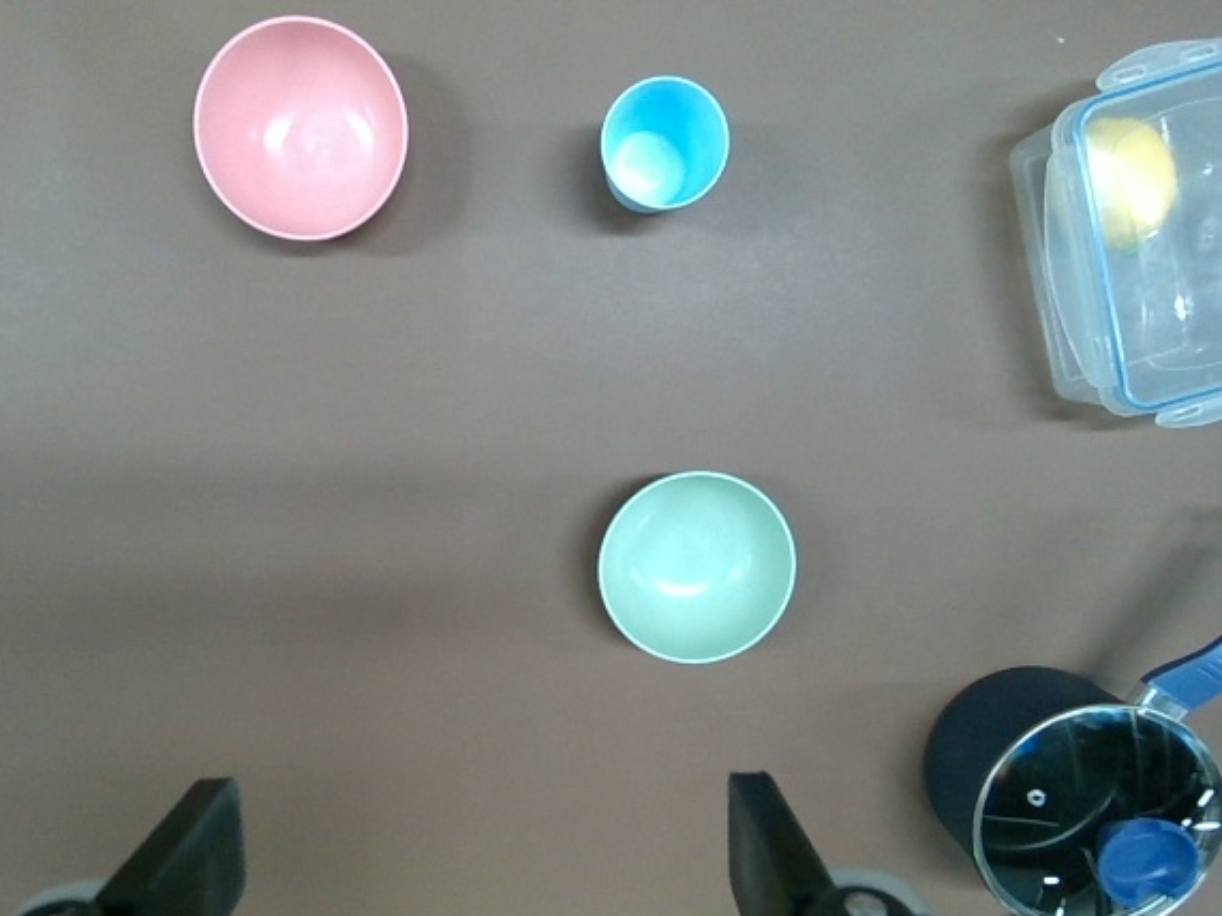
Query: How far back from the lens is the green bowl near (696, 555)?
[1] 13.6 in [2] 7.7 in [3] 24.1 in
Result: [3] 24.1 in
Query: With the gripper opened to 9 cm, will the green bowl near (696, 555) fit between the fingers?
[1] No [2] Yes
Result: [1] No
